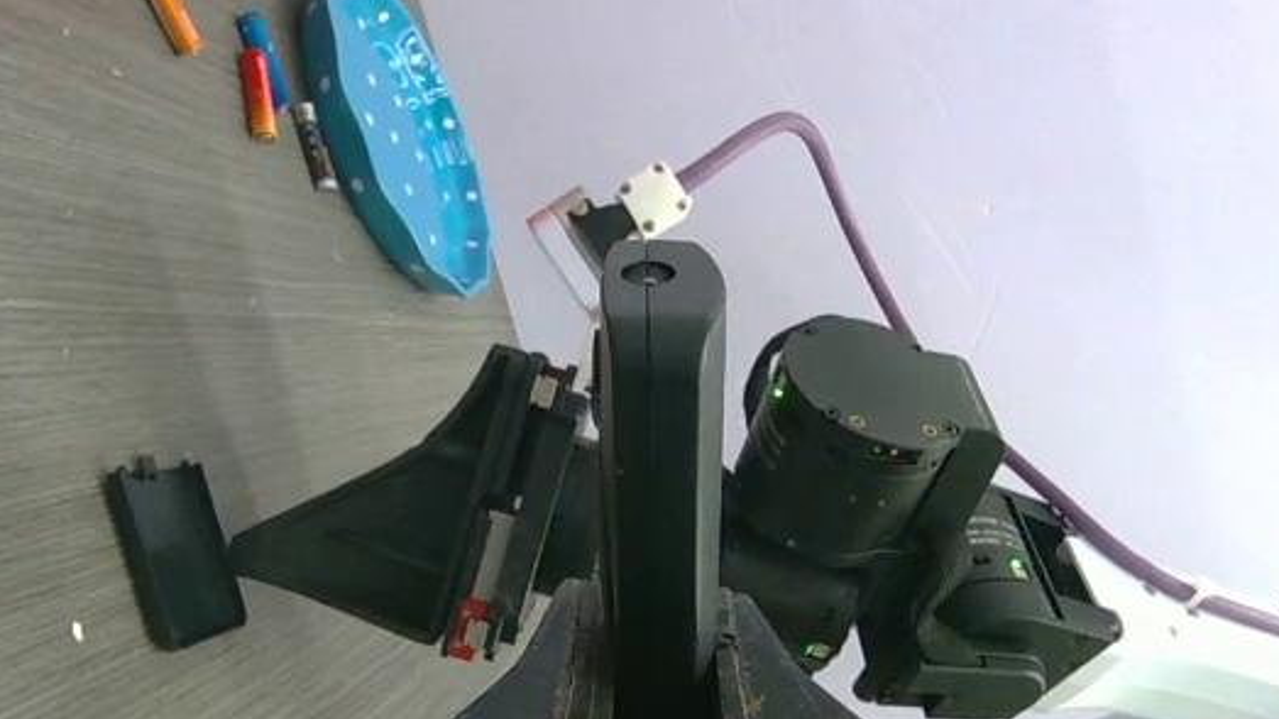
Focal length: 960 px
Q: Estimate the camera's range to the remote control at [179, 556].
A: Around 29.8 centimetres.
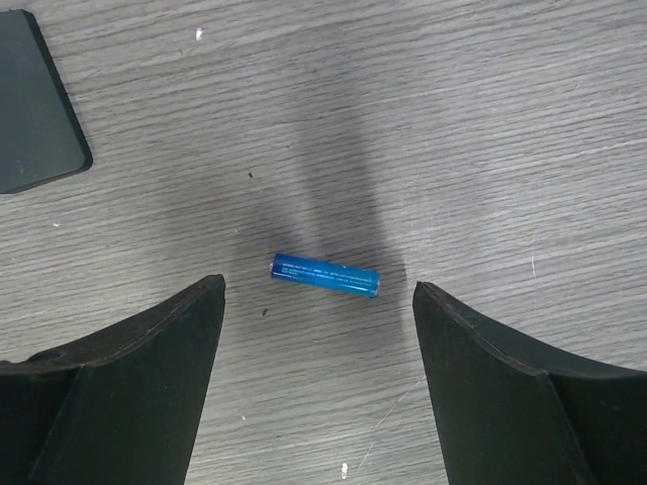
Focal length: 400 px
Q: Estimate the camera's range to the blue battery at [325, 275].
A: Around 15.2 centimetres.
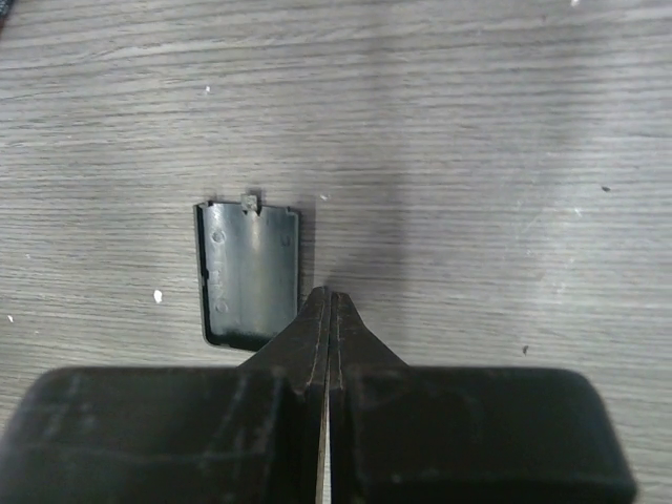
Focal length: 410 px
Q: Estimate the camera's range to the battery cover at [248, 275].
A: Around 15.2 centimetres.
